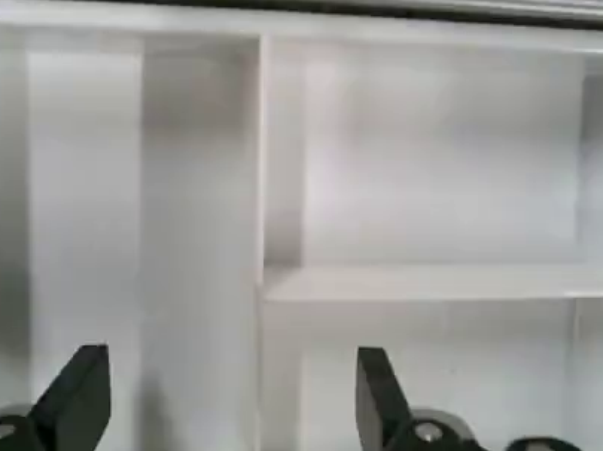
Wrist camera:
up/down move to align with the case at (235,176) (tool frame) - up 49 millimeters
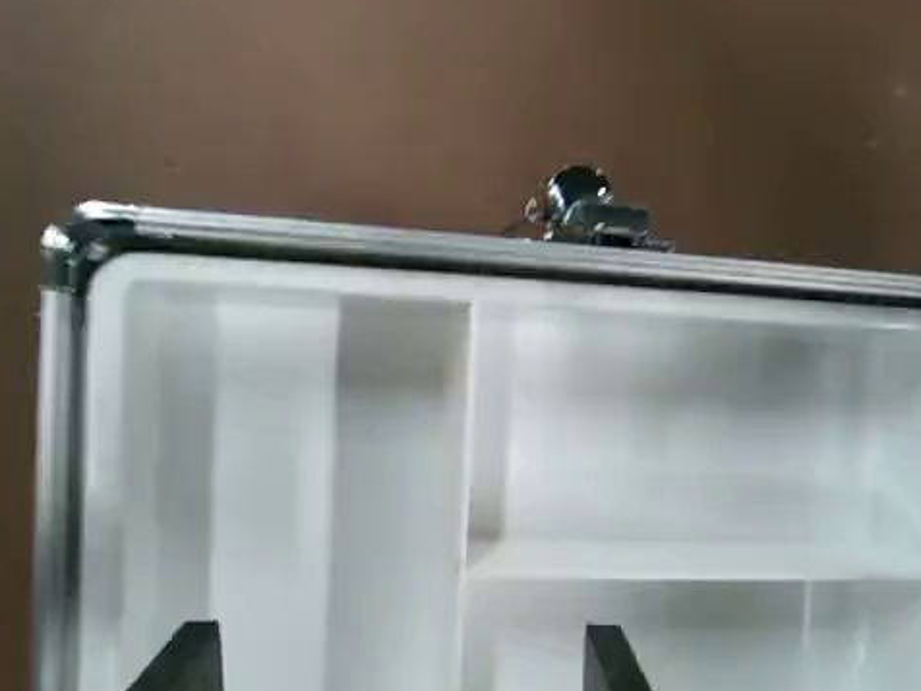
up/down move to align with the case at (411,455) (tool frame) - up 29 millimeters
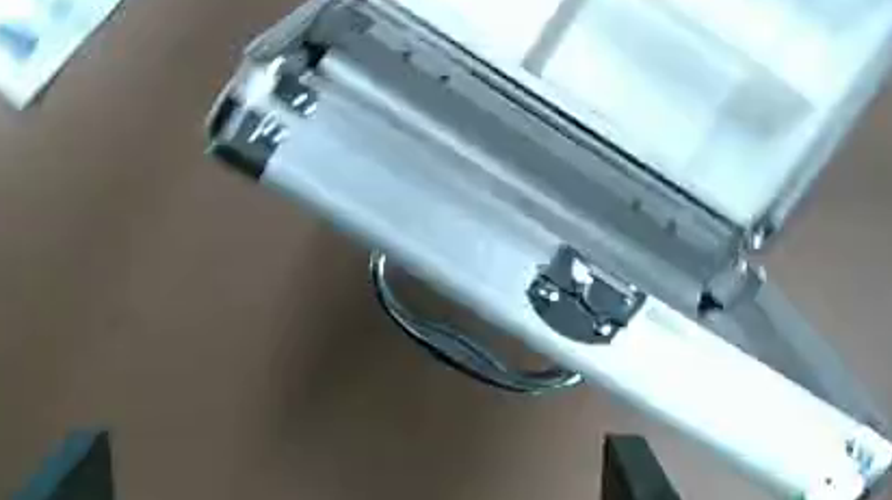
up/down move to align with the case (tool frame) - up 87 millimeters
